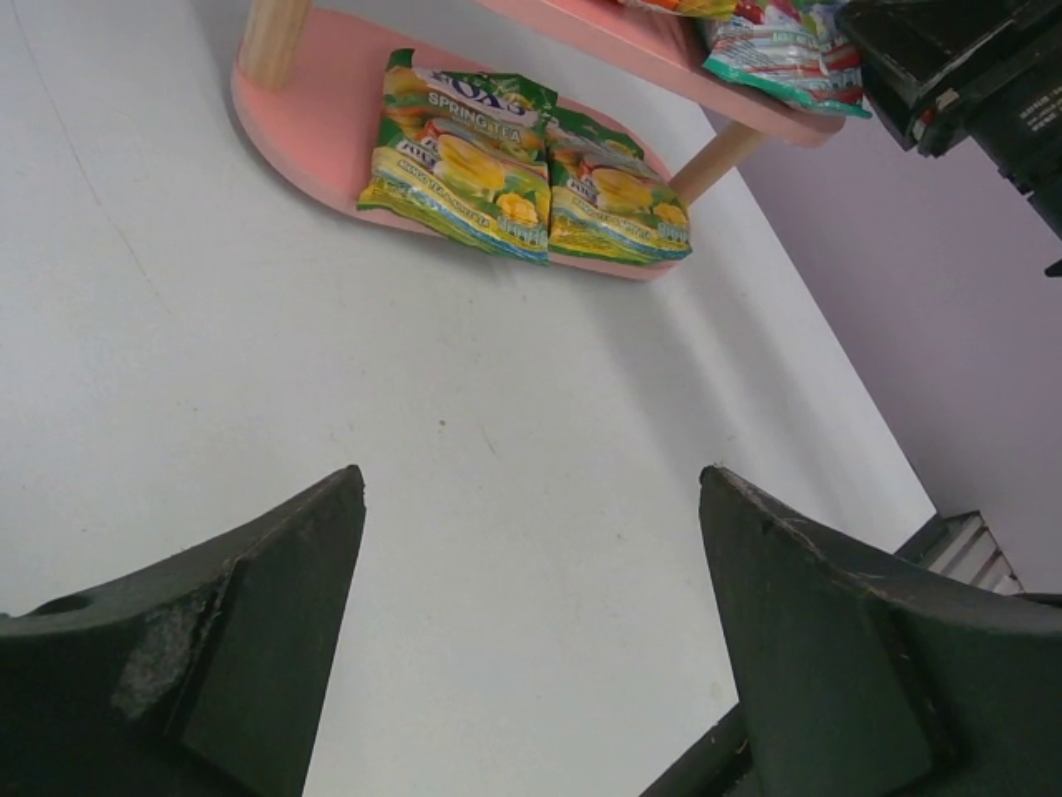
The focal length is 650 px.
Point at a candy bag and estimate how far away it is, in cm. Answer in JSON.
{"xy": [458, 156], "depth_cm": 42.6}
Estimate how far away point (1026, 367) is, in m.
0.666
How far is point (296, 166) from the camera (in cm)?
39.2
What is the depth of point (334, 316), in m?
0.393
